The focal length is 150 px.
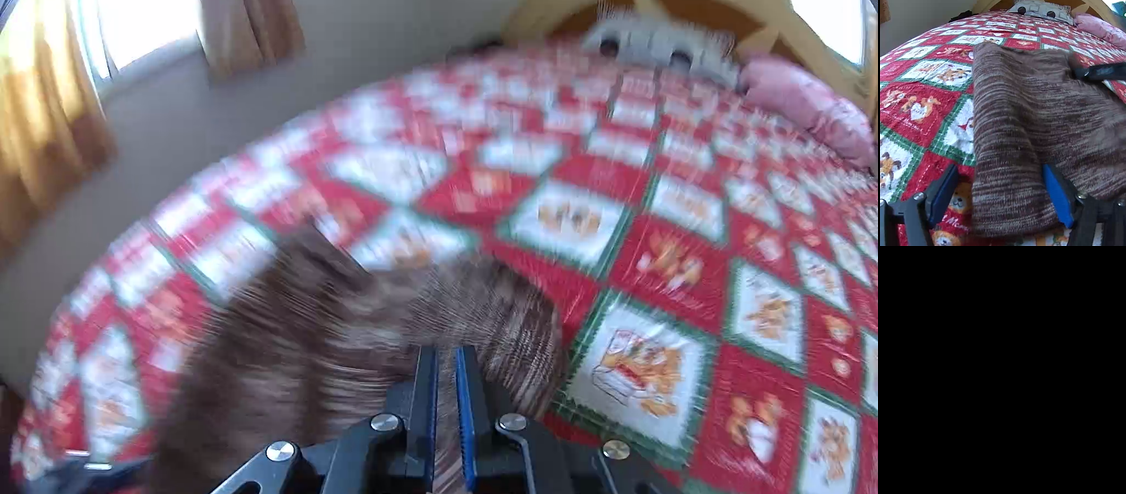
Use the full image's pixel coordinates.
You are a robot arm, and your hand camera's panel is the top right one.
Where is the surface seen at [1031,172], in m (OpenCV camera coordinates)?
(0.020, 0.034, 0.095)

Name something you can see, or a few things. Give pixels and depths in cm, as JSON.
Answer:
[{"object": "brown knit garment", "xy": [1027, 118], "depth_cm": 12.3}, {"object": "pink pillow", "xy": [1102, 30], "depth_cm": 88.9}, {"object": "grey patterned pillow", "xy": [1042, 11], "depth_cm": 102.6}]

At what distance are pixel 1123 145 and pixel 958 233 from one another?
177 millimetres

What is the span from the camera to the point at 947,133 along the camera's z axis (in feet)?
0.47

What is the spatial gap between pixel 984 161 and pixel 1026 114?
54 millimetres

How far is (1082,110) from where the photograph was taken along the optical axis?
0.479ft

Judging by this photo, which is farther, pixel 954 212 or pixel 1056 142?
pixel 1056 142

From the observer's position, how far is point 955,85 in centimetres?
20.5

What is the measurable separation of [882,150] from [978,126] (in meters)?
0.11

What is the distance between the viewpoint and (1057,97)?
15.3 centimetres

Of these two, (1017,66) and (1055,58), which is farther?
(1055,58)

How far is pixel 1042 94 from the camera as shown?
0.15m

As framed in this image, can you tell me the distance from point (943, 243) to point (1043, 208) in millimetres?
77

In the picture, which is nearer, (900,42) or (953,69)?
(953,69)

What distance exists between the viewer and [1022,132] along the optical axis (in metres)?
0.11

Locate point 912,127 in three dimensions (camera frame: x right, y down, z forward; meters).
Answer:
(-0.100, 0.004, 0.142)

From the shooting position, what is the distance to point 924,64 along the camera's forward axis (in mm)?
253

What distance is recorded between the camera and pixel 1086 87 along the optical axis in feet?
0.58
